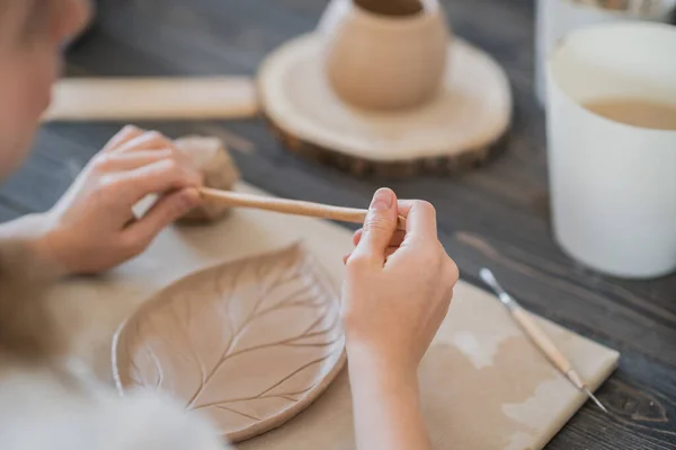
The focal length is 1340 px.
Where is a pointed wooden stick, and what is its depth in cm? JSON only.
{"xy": [292, 208], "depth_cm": 91.0}
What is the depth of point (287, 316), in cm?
92.0
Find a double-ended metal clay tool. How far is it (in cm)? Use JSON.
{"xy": [537, 335], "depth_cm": 91.9}
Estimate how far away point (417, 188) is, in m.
1.080
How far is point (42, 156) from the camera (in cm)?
110.3
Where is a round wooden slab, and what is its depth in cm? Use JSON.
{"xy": [393, 131], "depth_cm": 112.1}
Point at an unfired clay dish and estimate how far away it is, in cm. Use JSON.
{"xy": [237, 341], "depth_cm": 89.9}
